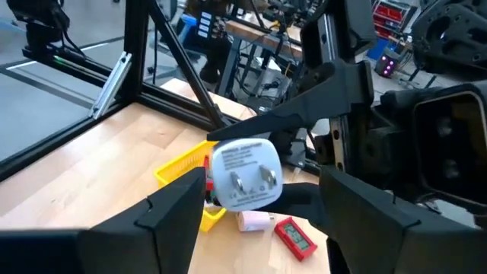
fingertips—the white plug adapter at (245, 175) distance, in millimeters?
Approximately 9 millimeters.
